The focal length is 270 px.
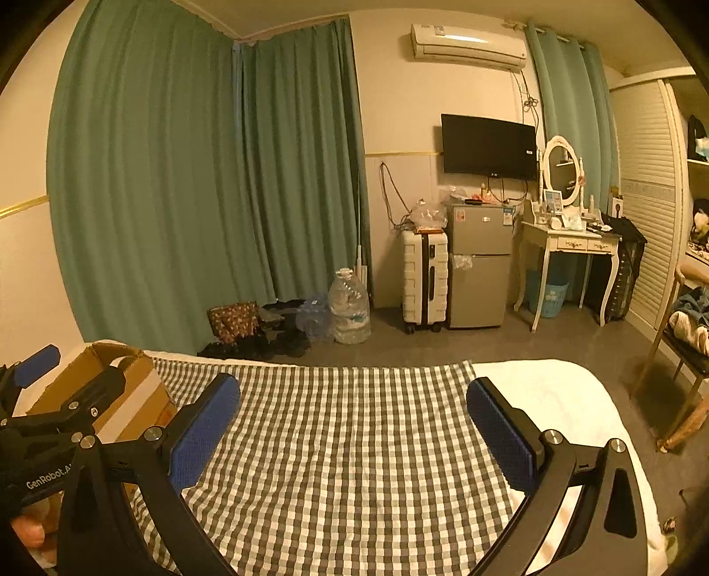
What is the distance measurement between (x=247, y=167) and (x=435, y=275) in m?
1.58

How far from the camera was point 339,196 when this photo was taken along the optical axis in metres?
1.90

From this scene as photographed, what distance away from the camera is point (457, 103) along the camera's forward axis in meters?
1.45

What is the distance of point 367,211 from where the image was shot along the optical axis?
1873 millimetres

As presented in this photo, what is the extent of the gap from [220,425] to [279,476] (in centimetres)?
30.5

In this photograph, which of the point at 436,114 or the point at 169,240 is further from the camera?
the point at 436,114

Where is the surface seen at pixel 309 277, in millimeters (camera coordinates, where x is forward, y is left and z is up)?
(2169, 368, 156)

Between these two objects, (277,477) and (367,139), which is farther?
(367,139)

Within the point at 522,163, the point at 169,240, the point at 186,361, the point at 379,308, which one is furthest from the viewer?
the point at 379,308

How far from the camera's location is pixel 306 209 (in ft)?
6.41

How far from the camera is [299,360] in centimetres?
153.8

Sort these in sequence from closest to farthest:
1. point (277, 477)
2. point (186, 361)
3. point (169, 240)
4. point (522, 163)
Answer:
point (277, 477) < point (186, 361) < point (169, 240) < point (522, 163)

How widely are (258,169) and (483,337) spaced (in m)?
2.00

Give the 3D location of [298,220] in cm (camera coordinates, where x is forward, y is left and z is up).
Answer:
(199.5, 43.7, 57.8)

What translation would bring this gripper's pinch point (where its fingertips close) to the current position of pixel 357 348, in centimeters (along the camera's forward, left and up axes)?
(149.5, -1.2, -26.9)

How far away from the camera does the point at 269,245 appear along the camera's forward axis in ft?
6.77

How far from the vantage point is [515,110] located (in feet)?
4.50

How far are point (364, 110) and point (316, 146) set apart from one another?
0.45 meters

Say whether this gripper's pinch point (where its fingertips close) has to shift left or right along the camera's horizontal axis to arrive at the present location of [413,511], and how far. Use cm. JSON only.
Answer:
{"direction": "right", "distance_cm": 6.8}

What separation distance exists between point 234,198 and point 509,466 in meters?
2.07

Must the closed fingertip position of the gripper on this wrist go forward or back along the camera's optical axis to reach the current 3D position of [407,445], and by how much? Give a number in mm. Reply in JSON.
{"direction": "forward", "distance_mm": 217}

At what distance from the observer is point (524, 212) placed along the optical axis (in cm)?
157.3

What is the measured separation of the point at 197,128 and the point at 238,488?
5.908 feet

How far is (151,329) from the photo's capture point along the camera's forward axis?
3.310 ft

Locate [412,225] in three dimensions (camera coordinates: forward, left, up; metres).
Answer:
(1.651, -0.355, 0.449)

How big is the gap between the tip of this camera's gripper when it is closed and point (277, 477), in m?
0.30

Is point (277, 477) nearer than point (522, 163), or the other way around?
point (277, 477)
